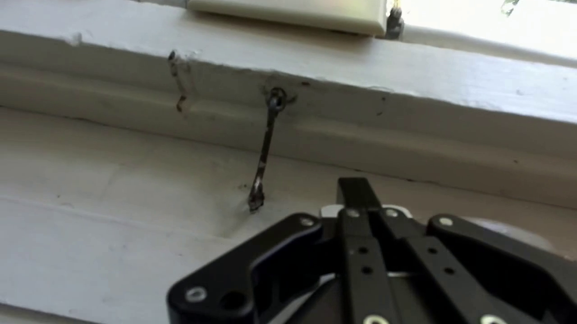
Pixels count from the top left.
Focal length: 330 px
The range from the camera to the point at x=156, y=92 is 19.6 centimeters.
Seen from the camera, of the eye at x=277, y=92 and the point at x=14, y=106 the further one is the point at x=14, y=106.
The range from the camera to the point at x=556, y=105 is 17.0 centimeters.
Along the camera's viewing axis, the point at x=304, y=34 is 18.9 centimeters out.
